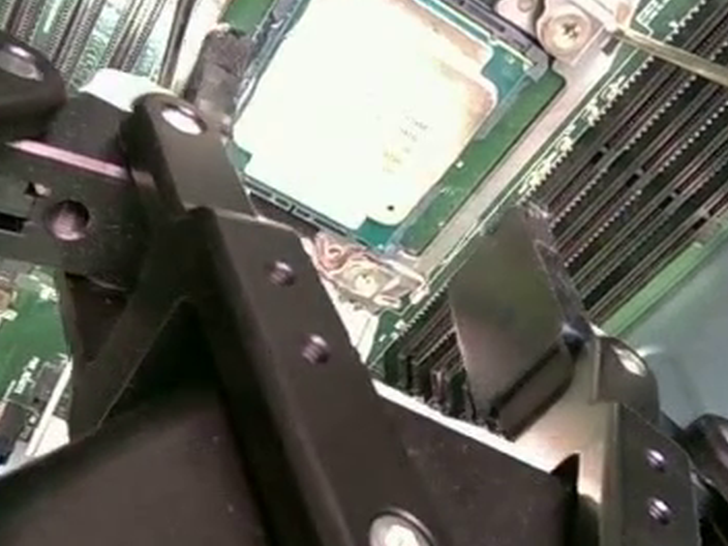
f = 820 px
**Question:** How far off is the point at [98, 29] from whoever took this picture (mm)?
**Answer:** around 161 millimetres

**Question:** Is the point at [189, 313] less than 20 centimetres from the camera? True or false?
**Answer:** true

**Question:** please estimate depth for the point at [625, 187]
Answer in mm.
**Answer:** around 187 millimetres

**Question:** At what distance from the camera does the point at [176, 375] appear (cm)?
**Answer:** around 9.6 centimetres

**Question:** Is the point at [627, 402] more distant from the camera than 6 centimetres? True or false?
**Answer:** true

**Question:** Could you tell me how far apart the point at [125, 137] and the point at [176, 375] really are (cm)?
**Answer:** around 3.8 centimetres

